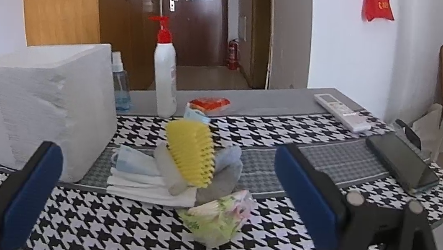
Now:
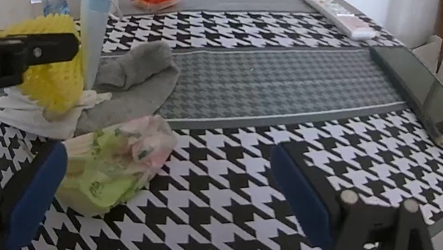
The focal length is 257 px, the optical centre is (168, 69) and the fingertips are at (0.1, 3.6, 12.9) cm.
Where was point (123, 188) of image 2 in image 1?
[231, 230]
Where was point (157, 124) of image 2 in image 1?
[247, 195]
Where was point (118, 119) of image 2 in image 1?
[217, 193]
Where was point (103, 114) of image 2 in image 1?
[206, 191]
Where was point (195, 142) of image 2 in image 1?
[261, 206]
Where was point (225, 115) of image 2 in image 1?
[275, 190]
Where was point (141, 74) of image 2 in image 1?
[222, 166]
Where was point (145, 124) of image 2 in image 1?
[244, 195]
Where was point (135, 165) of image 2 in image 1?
[237, 217]
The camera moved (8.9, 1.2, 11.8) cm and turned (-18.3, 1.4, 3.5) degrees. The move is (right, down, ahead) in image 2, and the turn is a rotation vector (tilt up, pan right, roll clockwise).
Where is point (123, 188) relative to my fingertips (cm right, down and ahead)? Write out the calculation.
Same point in image 1: (231, 230)
Lens distortion: too large to triangulate
Depth ≈ 13.2 cm
Right of the camera ≈ -2.5 cm
Down from the camera ≈ 6.7 cm
From the fingertips = (right, down, depth) - fingertips = (-2.5, 6.7, 13.2) - (0.1, 3.6, 12.9) = (-2.6, 3.1, 0.3) cm
Between the fingers? no
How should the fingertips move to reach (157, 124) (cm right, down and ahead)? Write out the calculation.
Same point in image 1: (247, 195)
Lens distortion: too large to triangulate
Depth ≈ 15.0 cm
Right of the camera = (x - centre x) * depth / focal length = (157 - 168) * 15.0 / 257 = -0.6 cm
Down from the camera = (y - centre y) * depth / focal length = (124 - 69) * 15.0 / 257 = 3.2 cm
From the fingertips = (right, down, depth) - fingertips = (-0.6, 3.2, 15.0) - (0.1, 3.6, 12.9) = (-0.7, -0.4, 2.1) cm
Between the fingers? no
